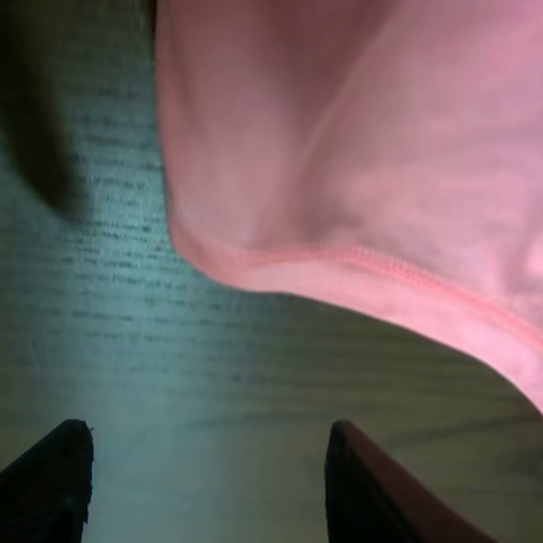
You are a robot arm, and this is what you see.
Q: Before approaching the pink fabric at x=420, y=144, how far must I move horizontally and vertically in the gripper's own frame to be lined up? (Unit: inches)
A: The gripper should go 2 inches to the right and 2 inches up.
